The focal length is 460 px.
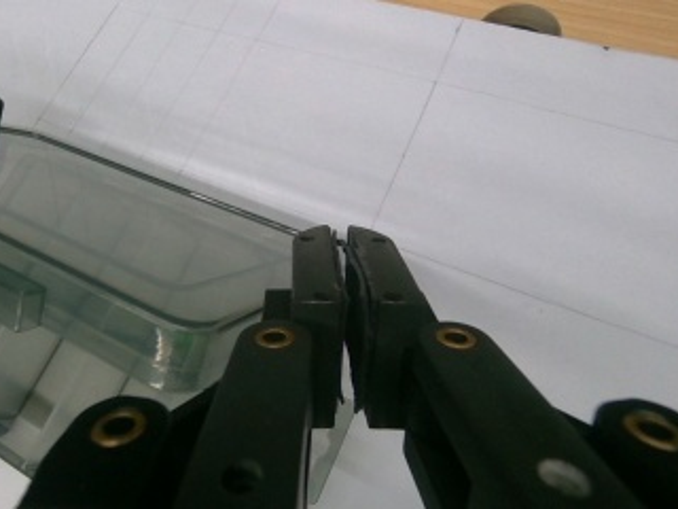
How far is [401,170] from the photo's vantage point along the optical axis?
0.25 m

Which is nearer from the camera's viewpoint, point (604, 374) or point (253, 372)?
point (253, 372)

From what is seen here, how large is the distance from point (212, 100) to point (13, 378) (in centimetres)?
19.3

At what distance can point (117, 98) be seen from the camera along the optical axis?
11.60 inches

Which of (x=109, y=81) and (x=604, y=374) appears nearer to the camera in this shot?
(x=604, y=374)

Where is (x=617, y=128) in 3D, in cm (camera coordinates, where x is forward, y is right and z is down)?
(24.8, 14.3, -6.5)

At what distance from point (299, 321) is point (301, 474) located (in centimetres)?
3.3

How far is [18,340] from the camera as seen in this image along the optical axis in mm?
213

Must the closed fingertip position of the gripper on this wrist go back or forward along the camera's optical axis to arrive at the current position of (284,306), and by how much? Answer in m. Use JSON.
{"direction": "back", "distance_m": 0.021}

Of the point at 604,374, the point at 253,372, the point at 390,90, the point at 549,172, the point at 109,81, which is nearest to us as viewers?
the point at 253,372

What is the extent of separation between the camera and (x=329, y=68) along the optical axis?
0.926ft

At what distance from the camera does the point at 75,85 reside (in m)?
0.30

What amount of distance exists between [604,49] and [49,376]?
351 millimetres

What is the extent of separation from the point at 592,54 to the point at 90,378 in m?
0.31

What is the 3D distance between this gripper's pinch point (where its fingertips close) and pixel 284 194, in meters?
0.15

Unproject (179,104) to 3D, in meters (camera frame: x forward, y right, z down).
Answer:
(0.287, -0.102, -0.096)

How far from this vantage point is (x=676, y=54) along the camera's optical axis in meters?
0.26

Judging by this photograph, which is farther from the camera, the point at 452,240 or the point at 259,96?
the point at 259,96

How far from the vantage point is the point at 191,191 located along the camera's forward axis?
263 mm

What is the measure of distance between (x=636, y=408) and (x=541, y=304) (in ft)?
0.55

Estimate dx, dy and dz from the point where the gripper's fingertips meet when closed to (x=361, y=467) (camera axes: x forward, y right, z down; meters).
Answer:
(0.095, 0.010, 0.089)

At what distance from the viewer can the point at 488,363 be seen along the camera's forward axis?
0.224 feet

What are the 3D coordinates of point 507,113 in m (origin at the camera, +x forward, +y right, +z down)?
(0.258, 0.091, -0.077)

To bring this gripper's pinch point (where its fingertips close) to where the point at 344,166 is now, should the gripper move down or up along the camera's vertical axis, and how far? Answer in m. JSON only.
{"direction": "up", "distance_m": 0.056}

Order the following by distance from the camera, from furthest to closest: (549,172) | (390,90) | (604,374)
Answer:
(390,90)
(549,172)
(604,374)

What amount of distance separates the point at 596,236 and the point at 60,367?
282 millimetres

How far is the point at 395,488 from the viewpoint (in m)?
0.20
